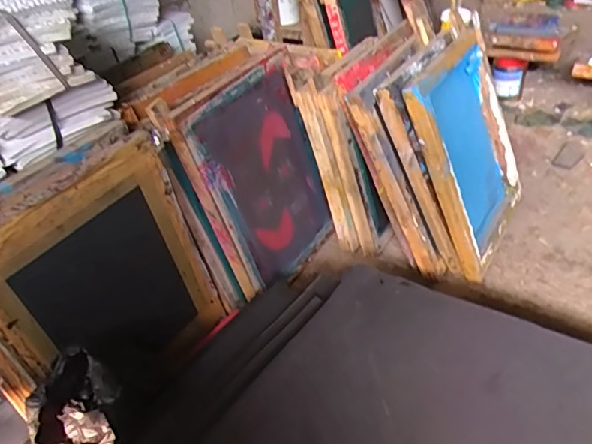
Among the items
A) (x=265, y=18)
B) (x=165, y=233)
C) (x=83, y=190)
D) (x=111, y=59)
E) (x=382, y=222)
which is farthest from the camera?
(x=265, y=18)

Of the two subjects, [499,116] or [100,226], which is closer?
[100,226]

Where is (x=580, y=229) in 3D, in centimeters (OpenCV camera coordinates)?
(66.1, 1.8, 115.6)

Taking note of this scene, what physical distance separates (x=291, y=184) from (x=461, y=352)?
0.502 m

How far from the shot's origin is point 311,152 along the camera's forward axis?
3.619ft

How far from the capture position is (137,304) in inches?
34.22

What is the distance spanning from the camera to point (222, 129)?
90.8 centimetres

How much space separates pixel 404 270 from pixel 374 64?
0.444 metres

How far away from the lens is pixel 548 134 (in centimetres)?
147.1

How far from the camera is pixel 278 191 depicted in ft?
3.503

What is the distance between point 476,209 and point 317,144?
1.361ft

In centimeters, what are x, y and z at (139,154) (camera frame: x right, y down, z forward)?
(-24.6, -10.6, 78.3)

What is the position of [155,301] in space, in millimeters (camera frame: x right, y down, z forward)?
(-252, 144, 893)

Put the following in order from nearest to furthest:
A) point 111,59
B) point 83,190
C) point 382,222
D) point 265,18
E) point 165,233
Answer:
point 83,190, point 165,233, point 111,59, point 382,222, point 265,18

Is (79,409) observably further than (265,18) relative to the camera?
No

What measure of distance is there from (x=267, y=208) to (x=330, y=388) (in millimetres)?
433

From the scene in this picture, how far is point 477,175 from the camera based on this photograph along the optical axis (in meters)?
1.172

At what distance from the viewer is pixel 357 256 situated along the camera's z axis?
1169 mm

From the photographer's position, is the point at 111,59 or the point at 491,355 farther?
the point at 111,59

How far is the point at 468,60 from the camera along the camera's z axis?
1087 mm

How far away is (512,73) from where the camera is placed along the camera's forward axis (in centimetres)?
159.6

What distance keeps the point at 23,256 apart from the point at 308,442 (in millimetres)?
463

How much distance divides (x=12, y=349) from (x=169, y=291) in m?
0.278
